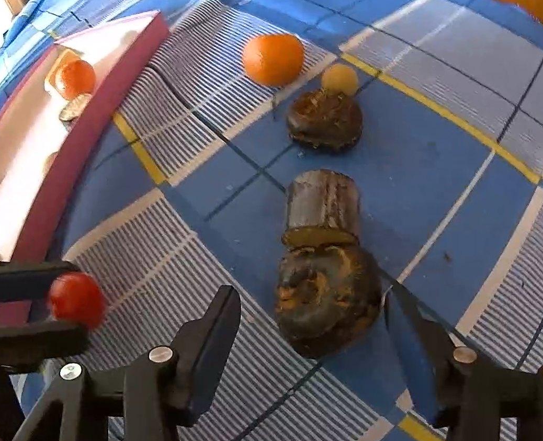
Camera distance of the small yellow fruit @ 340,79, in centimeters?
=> The camera sees the small yellow fruit @ 340,79 at a depth of 18.1 centimetres.
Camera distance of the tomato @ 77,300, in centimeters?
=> The camera sees the tomato @ 77,300 at a depth of 10.9 centimetres.
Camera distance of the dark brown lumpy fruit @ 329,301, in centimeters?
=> The camera sees the dark brown lumpy fruit @ 329,301 at a depth of 11.6 centimetres.
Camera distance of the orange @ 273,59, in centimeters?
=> The camera sees the orange @ 273,59 at a depth of 18.3 centimetres.
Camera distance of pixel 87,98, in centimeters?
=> The camera sees pixel 87,98 at a depth of 21.1 centimetres.
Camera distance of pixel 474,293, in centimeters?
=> The camera sees pixel 474,293 at a depth of 13.1 centimetres.
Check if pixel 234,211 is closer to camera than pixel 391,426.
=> nope
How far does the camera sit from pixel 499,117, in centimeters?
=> Pixel 499,117 lies at roughly 16.6 centimetres from the camera.
